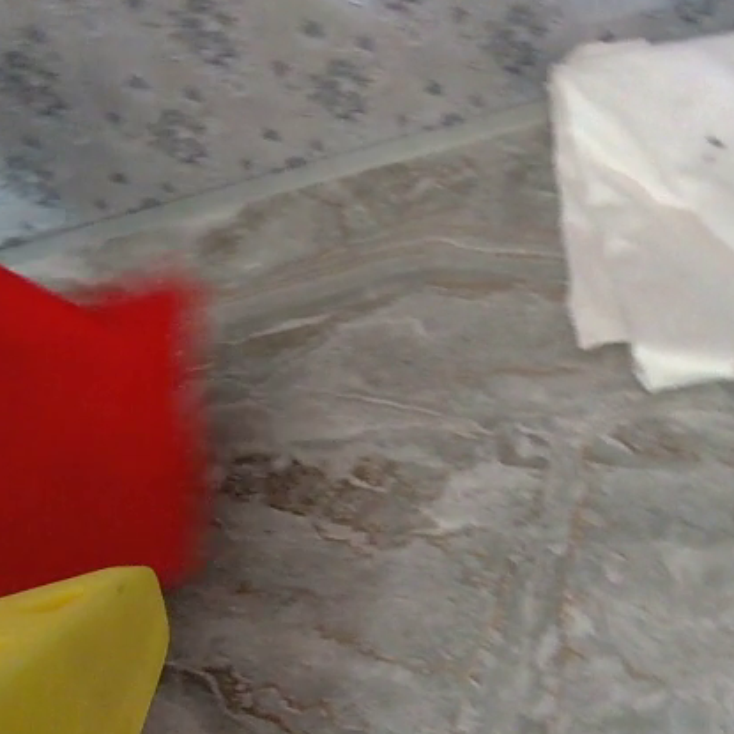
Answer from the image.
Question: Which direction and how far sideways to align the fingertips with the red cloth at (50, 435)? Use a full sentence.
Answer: Measured left/right from the fingertips, the red cloth at (50, 435) sits 15.8cm left.

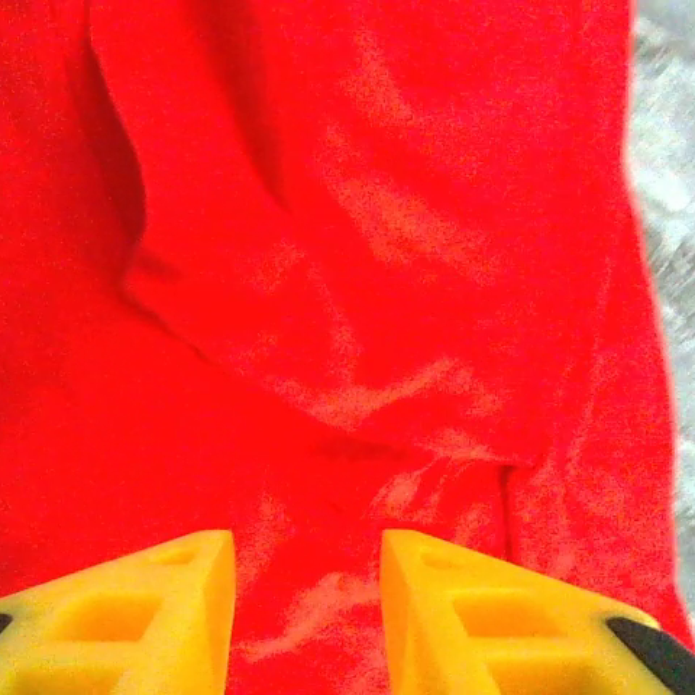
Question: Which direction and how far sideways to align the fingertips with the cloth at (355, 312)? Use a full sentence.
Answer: Measured left/right from the fingertips, the cloth at (355, 312) sits 1.4cm right.

